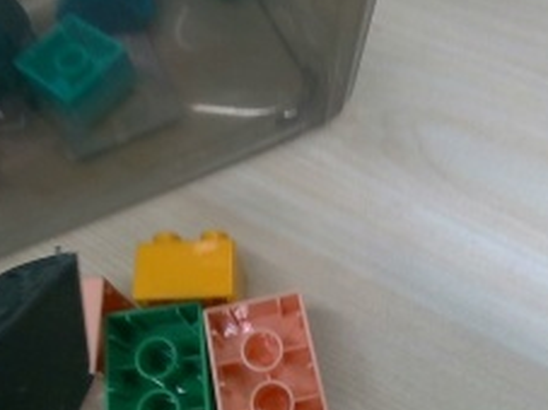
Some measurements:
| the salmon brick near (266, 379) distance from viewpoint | 16 centimetres |
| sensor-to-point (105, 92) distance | 14 centimetres |
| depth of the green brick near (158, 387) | 16 centimetres |
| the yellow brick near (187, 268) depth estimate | 16 centimetres |
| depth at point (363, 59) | 24 centimetres |
